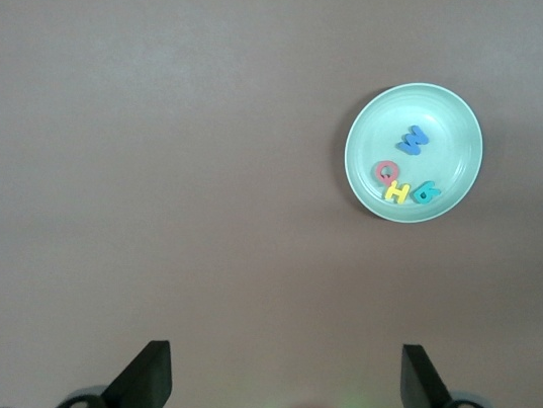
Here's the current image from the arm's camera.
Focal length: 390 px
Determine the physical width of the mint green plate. 19.7 cm.
